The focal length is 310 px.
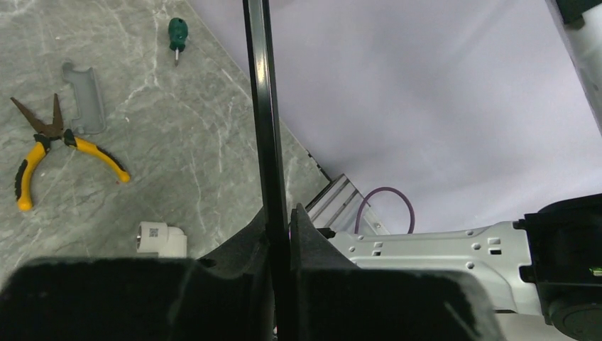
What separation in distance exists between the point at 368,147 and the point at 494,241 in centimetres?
36.0

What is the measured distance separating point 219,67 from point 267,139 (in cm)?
56.4

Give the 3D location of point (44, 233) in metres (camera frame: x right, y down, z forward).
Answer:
(-0.286, 0.068, 0.338)

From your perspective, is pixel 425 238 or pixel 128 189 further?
pixel 128 189

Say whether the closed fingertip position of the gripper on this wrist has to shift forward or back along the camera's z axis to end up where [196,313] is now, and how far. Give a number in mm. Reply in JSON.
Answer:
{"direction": "back", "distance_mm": 106}

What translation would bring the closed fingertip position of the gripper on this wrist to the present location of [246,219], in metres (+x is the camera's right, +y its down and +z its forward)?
(-0.080, 0.058, 0.342)

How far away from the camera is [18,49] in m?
0.405

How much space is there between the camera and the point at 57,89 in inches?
16.15

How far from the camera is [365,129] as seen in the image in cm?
58.6

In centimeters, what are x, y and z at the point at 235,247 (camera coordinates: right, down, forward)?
(-1.9, 2.2, 9.1)

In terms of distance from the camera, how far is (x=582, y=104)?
1.308 ft

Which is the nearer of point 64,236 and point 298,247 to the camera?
point 298,247

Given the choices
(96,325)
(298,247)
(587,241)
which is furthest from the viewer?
(587,241)

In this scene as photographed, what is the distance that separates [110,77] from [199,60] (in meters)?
0.165

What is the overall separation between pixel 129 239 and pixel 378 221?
48.0cm

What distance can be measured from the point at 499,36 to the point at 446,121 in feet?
0.451

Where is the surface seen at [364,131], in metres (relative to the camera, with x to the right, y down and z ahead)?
(0.123, -0.080, 0.589)

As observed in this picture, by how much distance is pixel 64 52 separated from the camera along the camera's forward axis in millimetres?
437

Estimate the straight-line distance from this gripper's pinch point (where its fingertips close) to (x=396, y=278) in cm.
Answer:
11.6

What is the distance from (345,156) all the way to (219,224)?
303 mm

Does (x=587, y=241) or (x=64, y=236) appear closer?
(x=587, y=241)

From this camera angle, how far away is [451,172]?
0.538m

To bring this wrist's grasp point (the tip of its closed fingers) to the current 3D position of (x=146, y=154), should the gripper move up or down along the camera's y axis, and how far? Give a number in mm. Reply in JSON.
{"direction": "up", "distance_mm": 44}

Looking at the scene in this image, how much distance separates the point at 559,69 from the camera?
0.393 metres

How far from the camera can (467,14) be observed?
1.362ft

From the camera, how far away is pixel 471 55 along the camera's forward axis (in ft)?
1.431

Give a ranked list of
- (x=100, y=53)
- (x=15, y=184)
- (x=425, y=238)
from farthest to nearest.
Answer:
(x=100, y=53) → (x=15, y=184) → (x=425, y=238)
